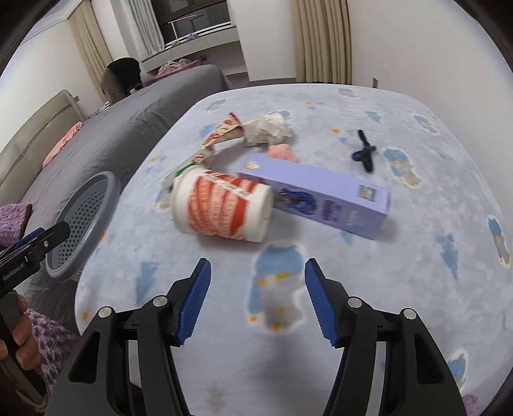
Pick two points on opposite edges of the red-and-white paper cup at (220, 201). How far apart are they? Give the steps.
Physical span ≈ 5.8 cm
Endpoints: (216, 236), (225, 173)
Apparent span = √((225 − 216)² + (236 − 173)²) = 64 px
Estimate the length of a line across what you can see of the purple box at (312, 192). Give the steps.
Physical span ≈ 5.3 cm
Endpoints: (304, 217), (321, 167)
Apparent span = √((321 − 304)² + (217 − 167)²) = 53 px
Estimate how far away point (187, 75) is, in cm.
83.7
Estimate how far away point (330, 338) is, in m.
0.066
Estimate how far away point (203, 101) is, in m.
0.501
